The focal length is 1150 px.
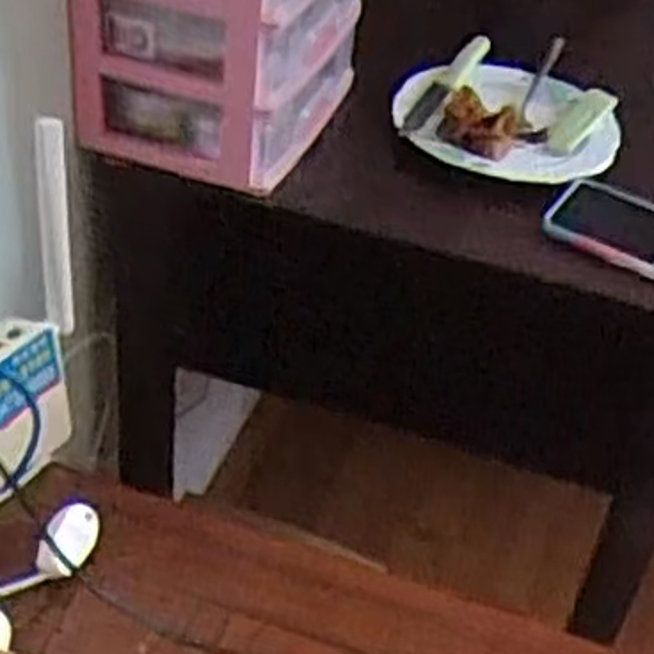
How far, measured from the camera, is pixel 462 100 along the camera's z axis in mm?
1033

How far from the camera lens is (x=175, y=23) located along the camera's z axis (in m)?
0.833

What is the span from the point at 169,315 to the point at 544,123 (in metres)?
0.368

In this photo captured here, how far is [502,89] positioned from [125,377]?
0.435 m

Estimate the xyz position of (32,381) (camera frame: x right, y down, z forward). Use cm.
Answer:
(-19.9, 3.7, 78.6)

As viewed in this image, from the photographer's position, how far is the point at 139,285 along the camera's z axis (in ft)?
3.269

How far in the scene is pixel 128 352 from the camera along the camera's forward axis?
3.463 feet

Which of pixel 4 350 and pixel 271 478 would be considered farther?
pixel 271 478

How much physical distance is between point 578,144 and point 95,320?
43.6 centimetres

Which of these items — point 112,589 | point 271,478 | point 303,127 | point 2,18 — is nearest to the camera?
point 112,589

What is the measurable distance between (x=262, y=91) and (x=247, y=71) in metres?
0.019

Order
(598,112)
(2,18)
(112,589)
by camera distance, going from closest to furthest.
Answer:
(112,589) → (2,18) → (598,112)

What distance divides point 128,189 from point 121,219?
38mm

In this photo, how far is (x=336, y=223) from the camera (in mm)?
876

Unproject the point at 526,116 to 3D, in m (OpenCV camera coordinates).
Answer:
(0.174, -0.184, 1.007)

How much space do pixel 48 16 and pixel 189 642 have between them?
44.9 cm

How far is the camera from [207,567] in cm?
76.1

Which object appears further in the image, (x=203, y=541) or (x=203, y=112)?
(x=203, y=112)

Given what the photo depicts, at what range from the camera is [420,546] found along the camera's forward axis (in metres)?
1.595

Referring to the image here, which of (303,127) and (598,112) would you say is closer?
(303,127)

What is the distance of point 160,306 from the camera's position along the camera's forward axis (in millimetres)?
1007

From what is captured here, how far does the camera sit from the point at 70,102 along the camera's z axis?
879 mm

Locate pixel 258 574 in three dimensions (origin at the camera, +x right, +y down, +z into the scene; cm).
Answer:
(-4.6, 16.5, 76.5)
